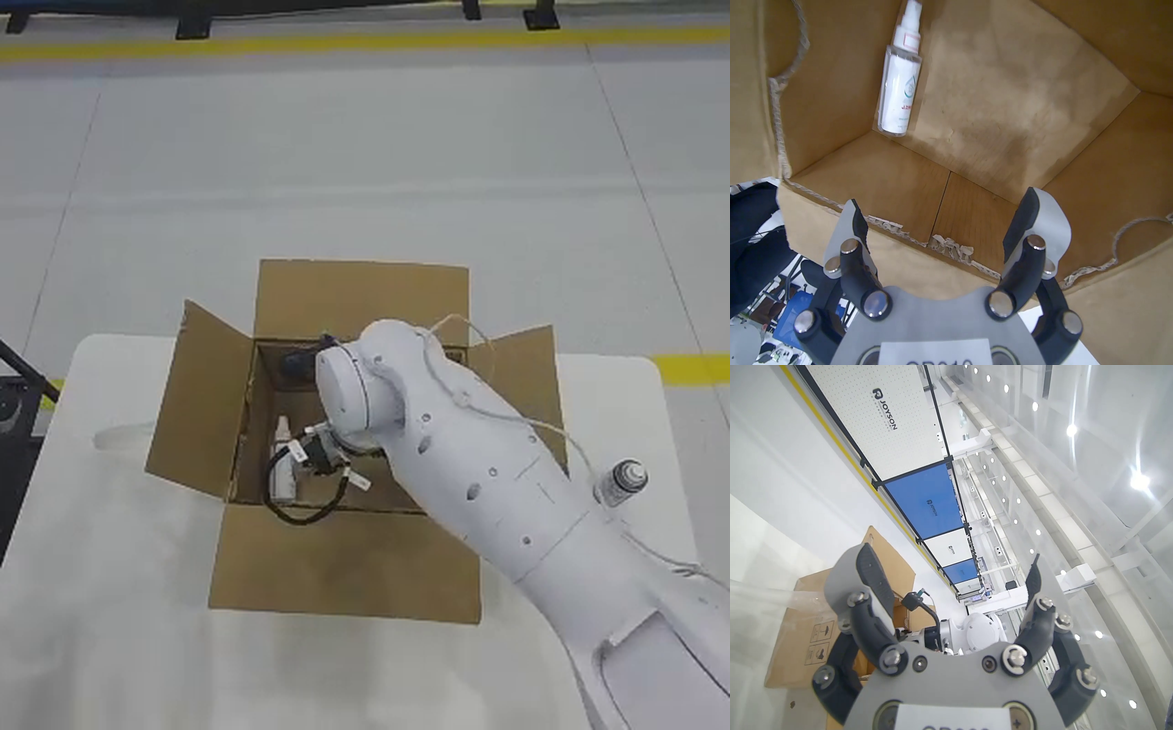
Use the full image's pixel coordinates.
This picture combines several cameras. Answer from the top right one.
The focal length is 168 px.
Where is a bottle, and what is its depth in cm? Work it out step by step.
Position in the image: (899, 90)
Edges: (884, 64), (919, 70)
Apparent span = √((919 - 884)² + (70 - 64)²) = 36 px
True span ≈ 4.1 cm
Depth = focal length · true span / apparent span = 168 · 4.1 / 36 = 19.1 cm
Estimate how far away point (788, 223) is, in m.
0.17
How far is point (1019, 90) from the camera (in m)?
0.20
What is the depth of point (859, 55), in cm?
15.4
